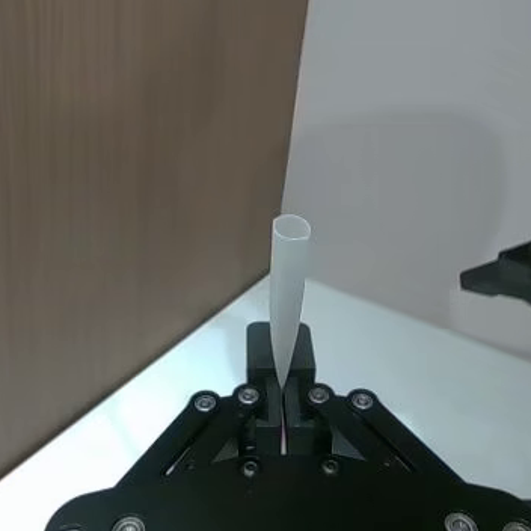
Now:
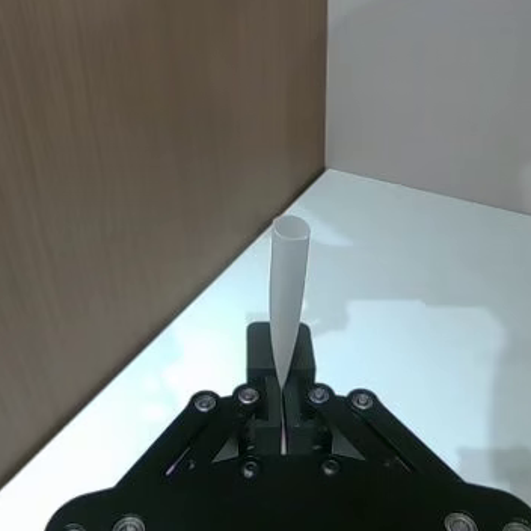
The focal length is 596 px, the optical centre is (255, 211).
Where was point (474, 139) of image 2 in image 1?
[410, 256]
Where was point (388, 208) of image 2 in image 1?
[327, 310]
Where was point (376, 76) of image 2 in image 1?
[329, 187]
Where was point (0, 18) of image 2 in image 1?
[9, 98]
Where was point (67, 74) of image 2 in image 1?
[56, 151]
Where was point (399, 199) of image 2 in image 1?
[337, 302]
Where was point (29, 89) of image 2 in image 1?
[21, 160]
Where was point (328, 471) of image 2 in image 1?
on the gripper
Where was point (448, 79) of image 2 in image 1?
[392, 199]
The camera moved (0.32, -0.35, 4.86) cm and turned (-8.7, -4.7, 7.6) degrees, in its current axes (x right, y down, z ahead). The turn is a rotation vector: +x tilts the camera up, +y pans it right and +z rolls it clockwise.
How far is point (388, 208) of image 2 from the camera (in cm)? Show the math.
In image 1: (327, 310)
Lens distortion: small
Corrected for the turn = (327, 310) rotated by (8.7, 4.7, -7.6) degrees = (383, 206)
Parallax in x = 383 - 388 = -5 px, too small to triangulate
Depth by eye ≈ 71.3 cm
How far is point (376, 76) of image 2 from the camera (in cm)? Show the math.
In image 1: (329, 187)
Lens distortion: small
Corrected for the turn = (329, 187) rotated by (8.7, 4.7, -7.6) degrees = (371, 81)
Parallax in x = 371 - 376 = -5 px, too small to triangulate
Depth by eye ≈ 69.3 cm
